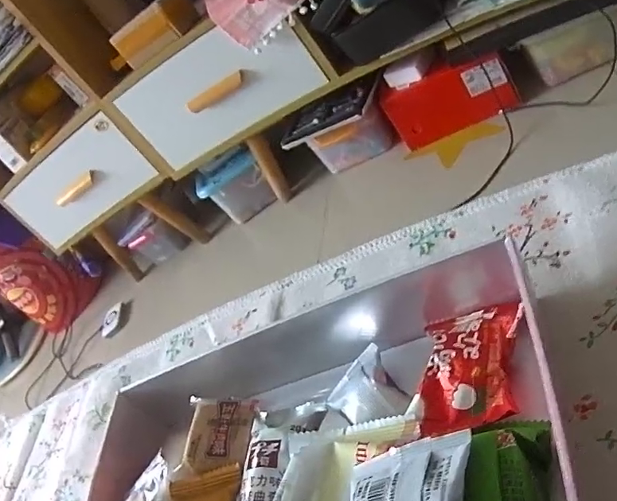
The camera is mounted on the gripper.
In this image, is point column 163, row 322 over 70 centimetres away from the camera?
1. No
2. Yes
2. Yes
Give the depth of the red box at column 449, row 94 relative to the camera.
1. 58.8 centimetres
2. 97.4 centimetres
2. 97.4 centimetres
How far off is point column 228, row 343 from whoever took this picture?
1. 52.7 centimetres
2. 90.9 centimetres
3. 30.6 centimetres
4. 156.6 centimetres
3. 30.6 centimetres
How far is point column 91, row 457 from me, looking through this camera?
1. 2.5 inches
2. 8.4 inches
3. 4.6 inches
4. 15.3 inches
4. 15.3 inches
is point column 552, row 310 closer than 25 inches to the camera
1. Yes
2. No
1. Yes
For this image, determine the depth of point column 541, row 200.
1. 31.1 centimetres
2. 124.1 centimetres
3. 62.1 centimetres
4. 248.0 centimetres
1. 31.1 centimetres
